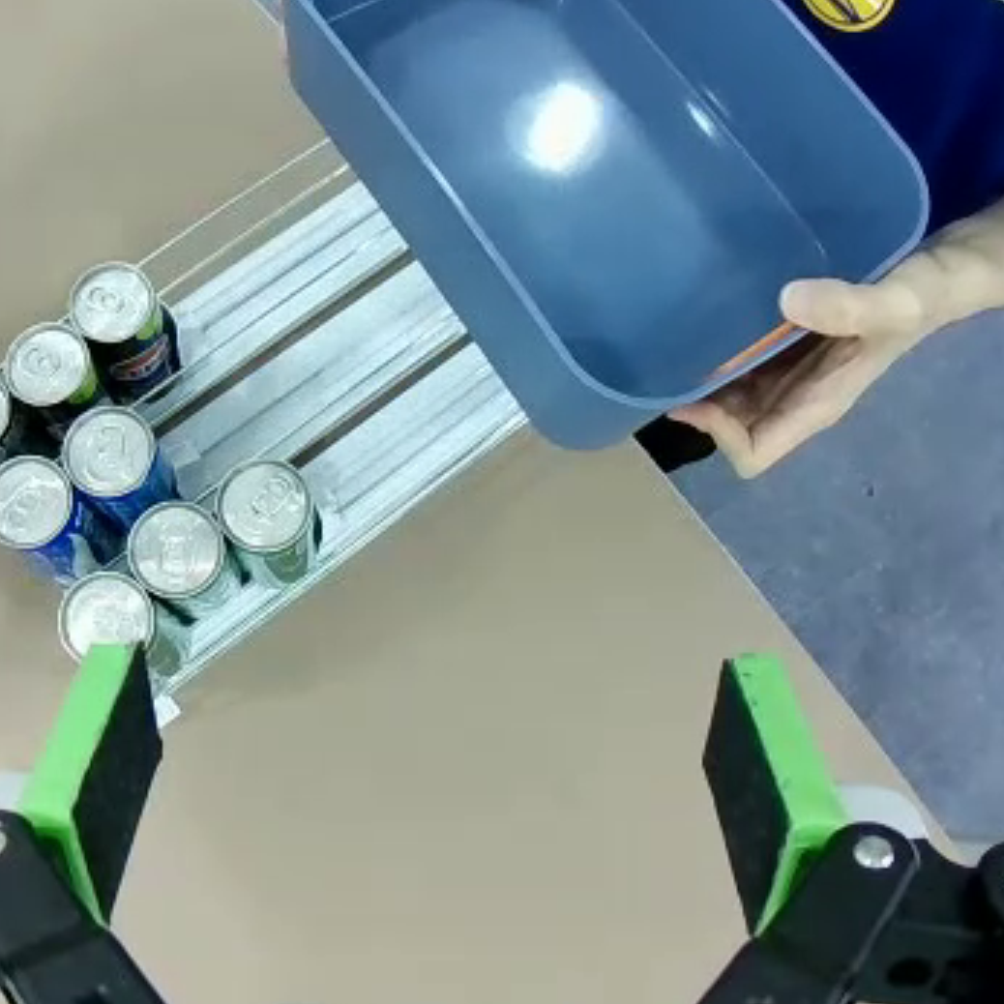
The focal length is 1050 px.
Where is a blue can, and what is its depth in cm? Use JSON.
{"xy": [117, 465], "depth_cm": 54.9}
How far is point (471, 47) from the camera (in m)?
0.542
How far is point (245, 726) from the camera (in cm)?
63.9
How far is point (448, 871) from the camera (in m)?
0.616
